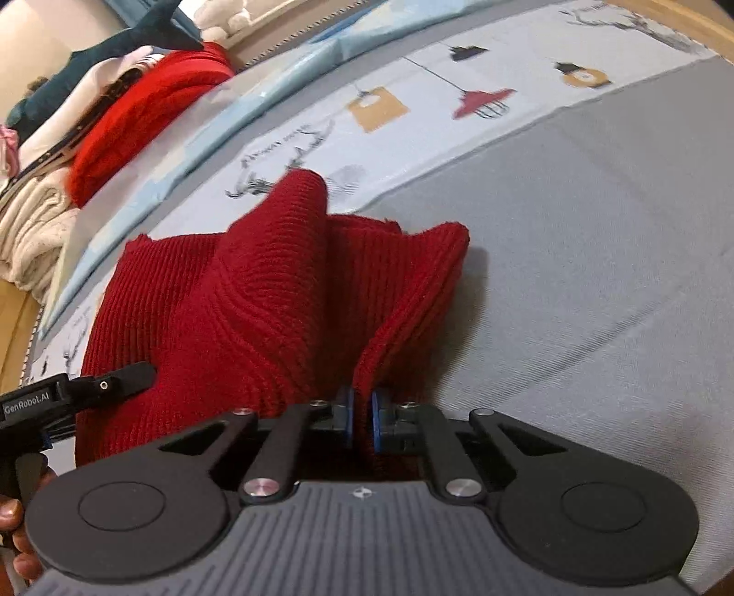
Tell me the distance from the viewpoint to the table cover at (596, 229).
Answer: Somewhere near 18.7 cm.
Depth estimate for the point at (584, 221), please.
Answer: Approximately 19.4 cm.
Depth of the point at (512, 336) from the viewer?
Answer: I'd say 18.6 cm.
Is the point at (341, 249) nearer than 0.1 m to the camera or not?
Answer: No.
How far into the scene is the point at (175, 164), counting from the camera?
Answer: I'd estimate 66.7 cm.
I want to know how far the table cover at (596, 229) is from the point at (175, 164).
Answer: It's about 81.0 cm.
